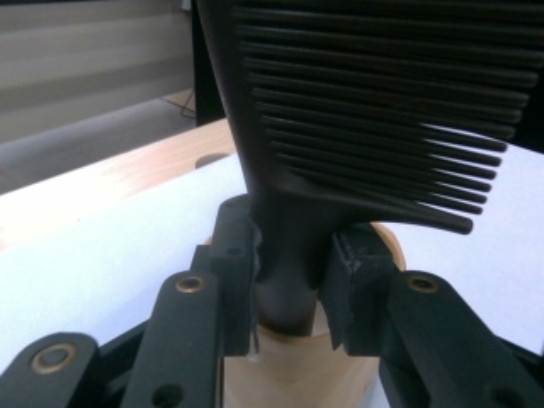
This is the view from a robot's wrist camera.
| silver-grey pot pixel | Not in frame |
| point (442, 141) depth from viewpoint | 7.2 centimetres |
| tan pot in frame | YES |
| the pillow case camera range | Not in frame |
